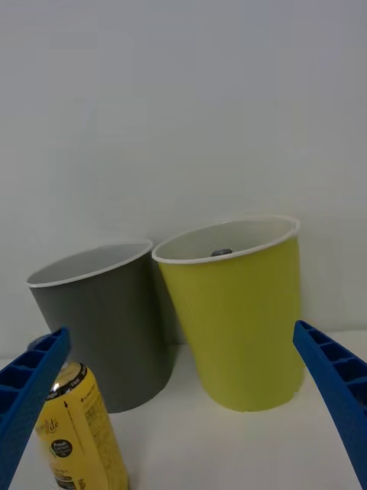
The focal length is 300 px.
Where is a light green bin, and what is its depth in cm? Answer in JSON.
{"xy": [238, 314], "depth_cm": 35.4}
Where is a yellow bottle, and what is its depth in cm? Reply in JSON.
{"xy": [76, 432], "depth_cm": 26.4}
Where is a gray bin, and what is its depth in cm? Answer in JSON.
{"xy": [108, 321], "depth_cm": 41.0}
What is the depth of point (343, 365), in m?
0.11
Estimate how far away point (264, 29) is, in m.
0.42
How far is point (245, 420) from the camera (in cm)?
38.9
